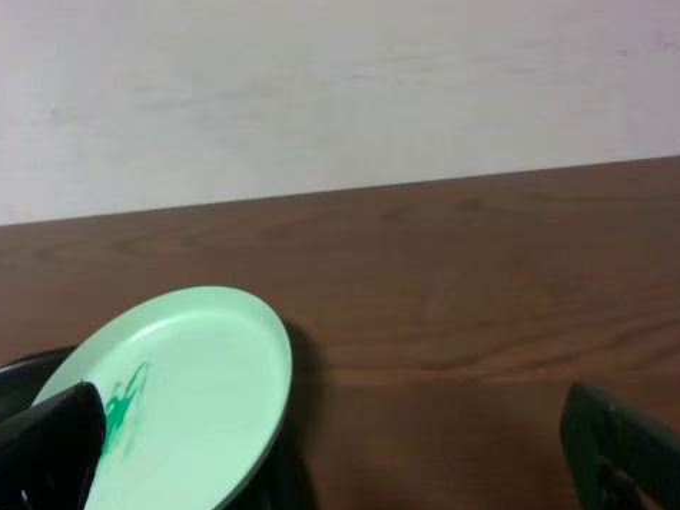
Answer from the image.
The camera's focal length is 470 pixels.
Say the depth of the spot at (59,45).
about 53.2 centimeters
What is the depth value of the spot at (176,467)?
about 25.6 centimeters
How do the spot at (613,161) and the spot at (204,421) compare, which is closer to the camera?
the spot at (204,421)
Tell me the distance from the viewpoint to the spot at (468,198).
about 51.6 centimeters
